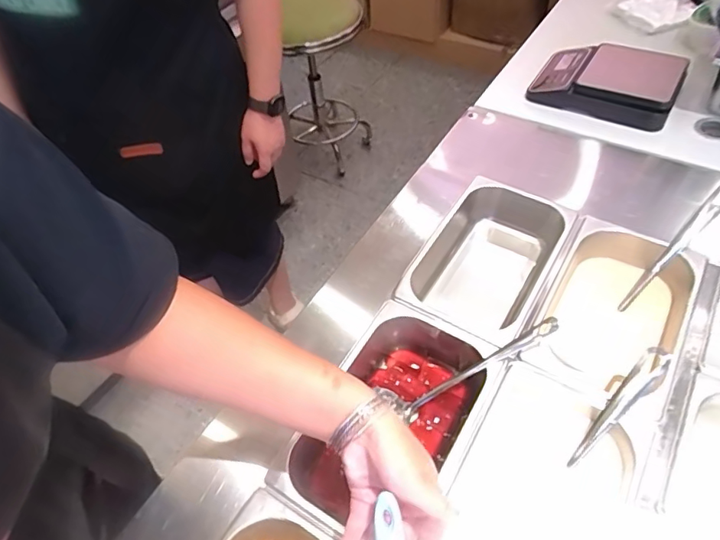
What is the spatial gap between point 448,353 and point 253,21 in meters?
0.615

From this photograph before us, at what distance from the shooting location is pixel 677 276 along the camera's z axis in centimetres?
62.4

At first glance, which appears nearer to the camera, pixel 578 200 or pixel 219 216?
pixel 578 200

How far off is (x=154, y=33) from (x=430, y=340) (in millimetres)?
562

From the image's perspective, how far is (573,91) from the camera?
0.788 metres

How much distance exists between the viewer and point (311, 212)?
1849mm

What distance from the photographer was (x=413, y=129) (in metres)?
1.928

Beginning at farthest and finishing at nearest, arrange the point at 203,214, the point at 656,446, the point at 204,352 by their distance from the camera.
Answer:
1. the point at 203,214
2. the point at 656,446
3. the point at 204,352

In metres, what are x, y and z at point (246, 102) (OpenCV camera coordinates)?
(-0.196, -0.290, 0.894)

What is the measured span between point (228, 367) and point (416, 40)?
6.524ft

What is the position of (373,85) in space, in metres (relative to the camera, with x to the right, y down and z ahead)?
(0.056, -0.754, 2.111)

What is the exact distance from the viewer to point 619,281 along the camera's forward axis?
2.217 ft

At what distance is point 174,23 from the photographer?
2.312 ft

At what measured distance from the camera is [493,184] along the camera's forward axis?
739 millimetres

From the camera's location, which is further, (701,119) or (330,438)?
(701,119)

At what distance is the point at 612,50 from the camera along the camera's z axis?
80.8 cm

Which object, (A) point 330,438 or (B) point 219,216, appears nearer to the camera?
(A) point 330,438

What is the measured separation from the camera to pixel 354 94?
6.985 feet

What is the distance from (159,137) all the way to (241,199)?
20.1 centimetres

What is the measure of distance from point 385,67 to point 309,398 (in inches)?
76.97

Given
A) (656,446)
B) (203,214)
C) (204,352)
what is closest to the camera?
(204,352)

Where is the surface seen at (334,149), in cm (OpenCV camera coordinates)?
(-9.1, -43.5, 186.7)

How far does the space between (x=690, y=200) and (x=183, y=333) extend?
63.6 centimetres
